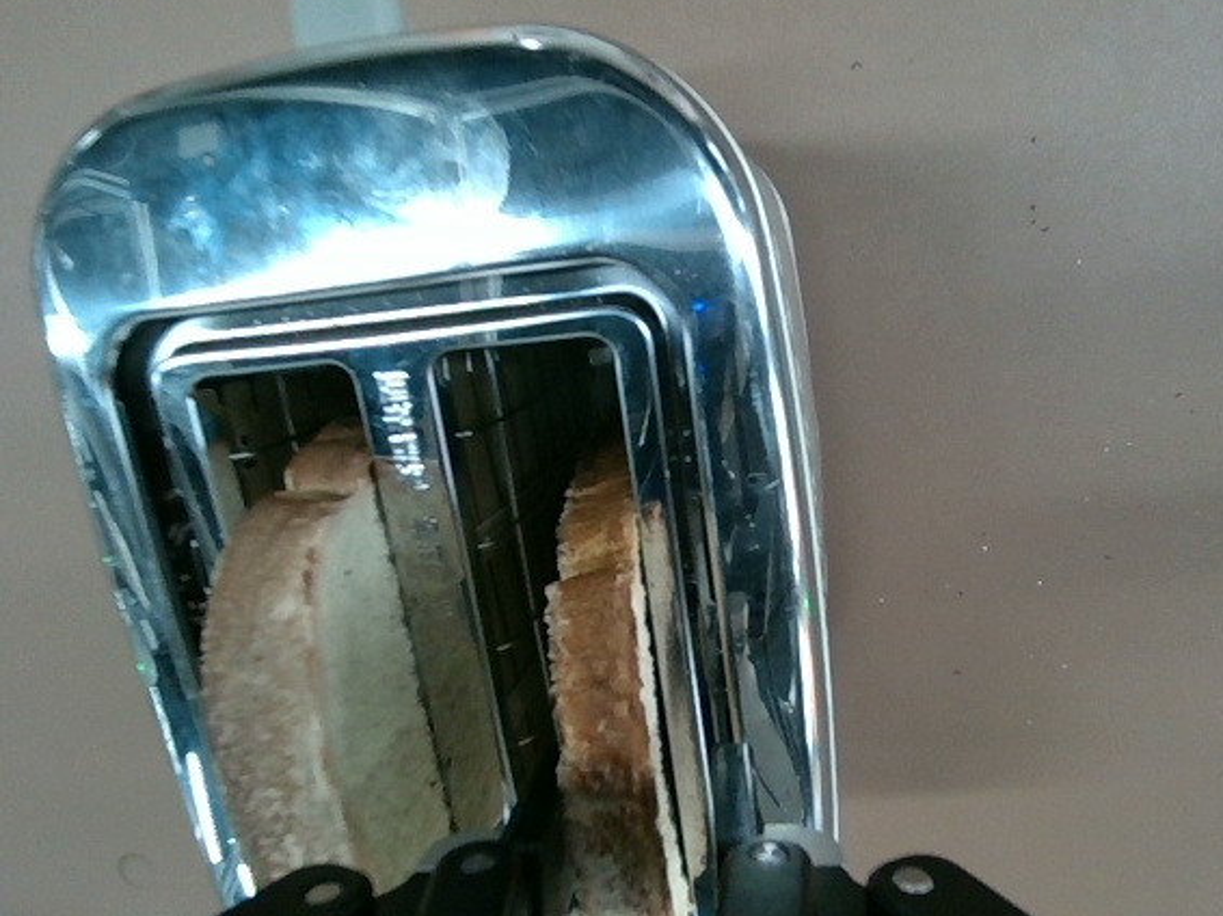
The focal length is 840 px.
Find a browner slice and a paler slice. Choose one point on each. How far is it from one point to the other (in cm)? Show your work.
Browner slice: at (614, 664), depth ~ 13.5 cm
Paler slice: at (301, 664), depth ~ 13.5 cm
Offset in the image plane ~ 5.1 cm
Depth offset = 13.5 - 13.5 = 0.0 cm
Total distance = sqrt(offset in the image plane**2 + depth offset**2) = sqrt(5.1**2 + 0.0**2) = 5.1 cm
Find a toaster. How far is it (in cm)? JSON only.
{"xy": [735, 275], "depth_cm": 14.9}
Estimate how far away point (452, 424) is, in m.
0.164
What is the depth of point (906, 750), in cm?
37.3
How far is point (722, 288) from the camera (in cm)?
14.9
